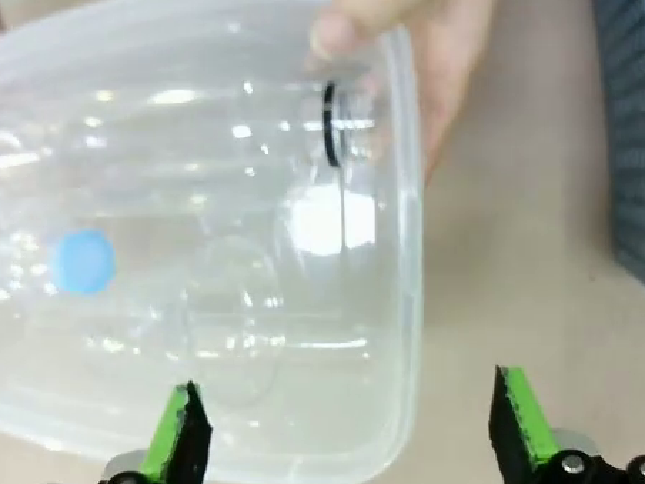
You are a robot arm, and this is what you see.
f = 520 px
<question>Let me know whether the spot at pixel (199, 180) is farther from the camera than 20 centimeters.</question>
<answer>yes</answer>
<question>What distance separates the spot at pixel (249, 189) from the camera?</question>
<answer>35 centimeters</answer>
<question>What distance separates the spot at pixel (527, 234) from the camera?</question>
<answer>36 centimeters</answer>
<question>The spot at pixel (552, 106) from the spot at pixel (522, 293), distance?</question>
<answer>14 centimeters</answer>
